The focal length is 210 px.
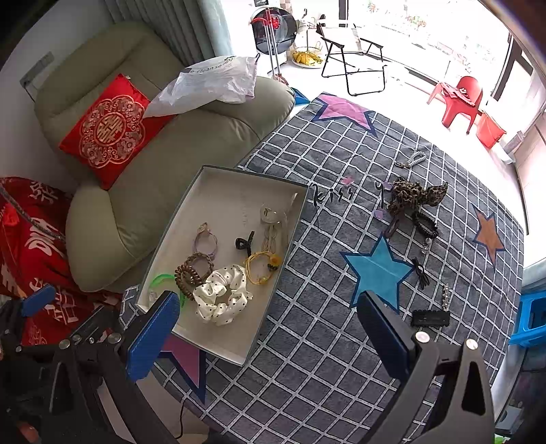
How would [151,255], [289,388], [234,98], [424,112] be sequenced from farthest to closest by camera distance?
1. [424,112]
2. [151,255]
3. [234,98]
4. [289,388]

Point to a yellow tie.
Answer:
(261, 266)

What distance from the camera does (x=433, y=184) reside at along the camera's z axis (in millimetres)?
336

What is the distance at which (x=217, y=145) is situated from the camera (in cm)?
56.3

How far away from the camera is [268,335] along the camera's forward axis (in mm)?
279

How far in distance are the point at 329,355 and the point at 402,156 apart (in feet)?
1.370

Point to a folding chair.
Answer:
[351,51]

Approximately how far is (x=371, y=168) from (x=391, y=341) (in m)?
0.374

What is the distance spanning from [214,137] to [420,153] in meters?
0.563

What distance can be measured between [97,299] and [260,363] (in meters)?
0.737

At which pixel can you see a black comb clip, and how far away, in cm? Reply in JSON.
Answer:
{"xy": [430, 318], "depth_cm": 24.2}

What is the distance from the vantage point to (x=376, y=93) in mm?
1301

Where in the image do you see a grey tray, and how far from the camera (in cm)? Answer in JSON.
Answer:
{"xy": [225, 184], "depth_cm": 38.3}

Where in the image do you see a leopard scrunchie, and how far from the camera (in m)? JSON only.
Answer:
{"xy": [416, 196], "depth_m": 0.284}

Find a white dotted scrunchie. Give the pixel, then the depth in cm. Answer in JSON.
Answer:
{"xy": [222, 294], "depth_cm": 27.8}

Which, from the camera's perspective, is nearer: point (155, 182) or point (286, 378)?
point (286, 378)

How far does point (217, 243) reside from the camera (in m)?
0.341

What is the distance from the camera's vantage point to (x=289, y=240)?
0.995 ft

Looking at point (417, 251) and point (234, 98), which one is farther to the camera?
point (234, 98)

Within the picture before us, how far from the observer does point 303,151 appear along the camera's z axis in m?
0.396

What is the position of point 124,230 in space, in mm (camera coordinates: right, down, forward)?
(-415, -10, 508)

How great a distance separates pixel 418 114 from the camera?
117.7cm

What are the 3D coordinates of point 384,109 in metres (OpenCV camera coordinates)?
(0.891, -0.947, 1.210)
